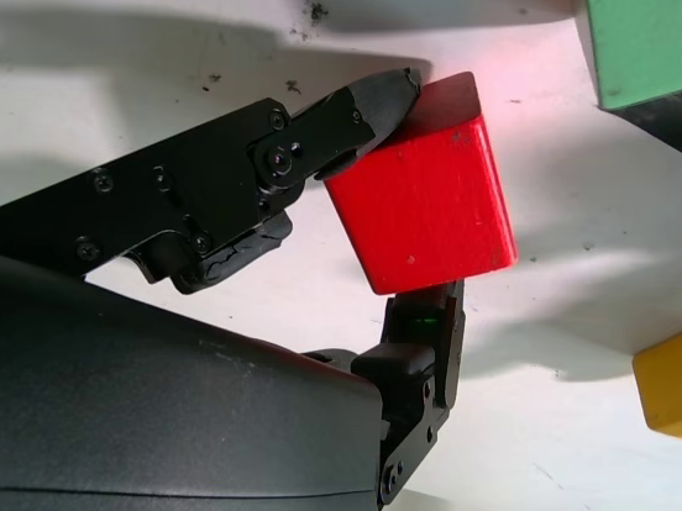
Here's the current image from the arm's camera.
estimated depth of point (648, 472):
0.46 m
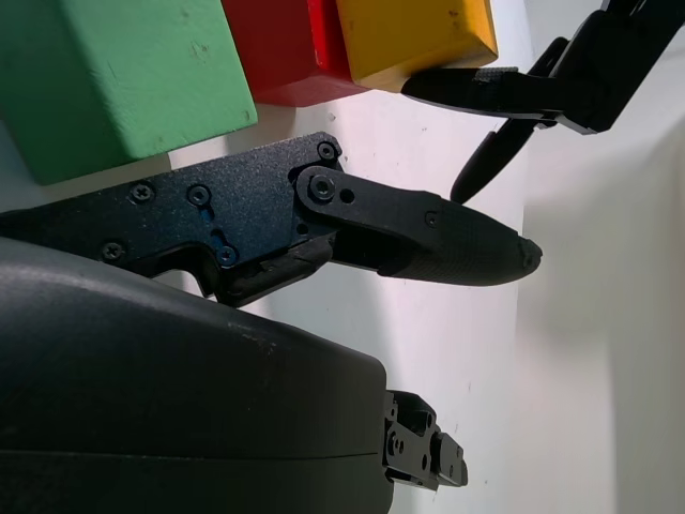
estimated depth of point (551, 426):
0.57 m
